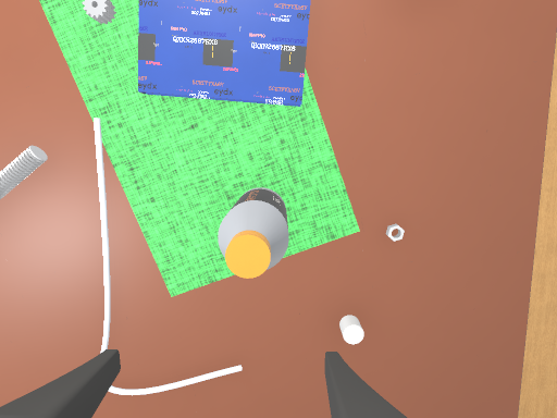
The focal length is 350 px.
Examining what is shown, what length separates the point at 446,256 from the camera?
0.39 m

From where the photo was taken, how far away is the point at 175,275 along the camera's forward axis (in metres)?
0.40

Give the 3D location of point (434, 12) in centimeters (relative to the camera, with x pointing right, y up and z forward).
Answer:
(15.6, 19.6, 34.7)

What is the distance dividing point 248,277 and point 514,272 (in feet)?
1.08

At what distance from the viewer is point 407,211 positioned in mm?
382

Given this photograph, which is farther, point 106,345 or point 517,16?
point 106,345

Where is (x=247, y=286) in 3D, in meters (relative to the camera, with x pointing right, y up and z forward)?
(-0.036, -0.089, 0.399)

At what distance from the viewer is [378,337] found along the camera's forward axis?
40.9cm

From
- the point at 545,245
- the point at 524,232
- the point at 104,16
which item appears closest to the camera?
the point at 104,16

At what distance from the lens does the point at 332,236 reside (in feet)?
1.27

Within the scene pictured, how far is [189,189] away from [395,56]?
25.6cm

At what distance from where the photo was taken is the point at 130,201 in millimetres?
381

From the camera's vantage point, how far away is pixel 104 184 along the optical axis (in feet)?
1.23

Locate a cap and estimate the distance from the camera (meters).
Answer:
(351, 329), 0.382 meters

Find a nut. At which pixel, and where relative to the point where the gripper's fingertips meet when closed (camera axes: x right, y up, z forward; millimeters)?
(396, 236), offset (154, 34, 235)

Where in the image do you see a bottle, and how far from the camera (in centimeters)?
(250, 243), 22.8 centimeters

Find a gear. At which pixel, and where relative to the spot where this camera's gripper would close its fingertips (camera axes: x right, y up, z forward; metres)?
(100, 10), offset (-0.145, 0.254, 0.183)

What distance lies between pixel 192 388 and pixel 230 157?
0.28 metres

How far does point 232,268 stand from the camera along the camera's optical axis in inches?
9.09

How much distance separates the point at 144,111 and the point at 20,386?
0.37 metres
